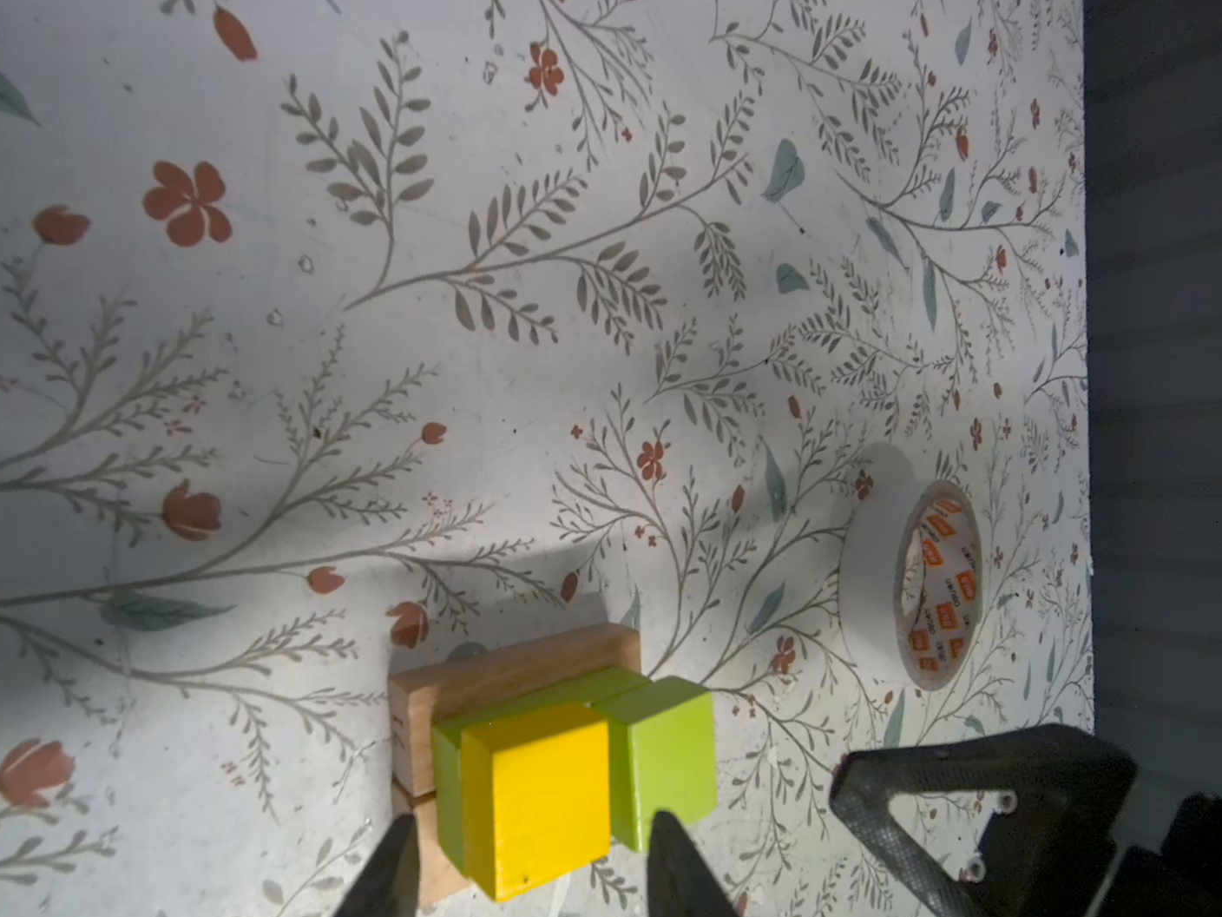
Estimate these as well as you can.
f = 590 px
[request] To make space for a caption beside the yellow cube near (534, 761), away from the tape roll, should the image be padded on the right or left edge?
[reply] left
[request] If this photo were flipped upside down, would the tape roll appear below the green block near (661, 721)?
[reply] yes
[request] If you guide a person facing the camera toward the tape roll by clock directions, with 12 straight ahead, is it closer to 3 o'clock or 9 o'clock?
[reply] 9 o'clock
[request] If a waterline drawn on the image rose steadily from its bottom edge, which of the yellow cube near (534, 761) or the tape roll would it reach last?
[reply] the tape roll
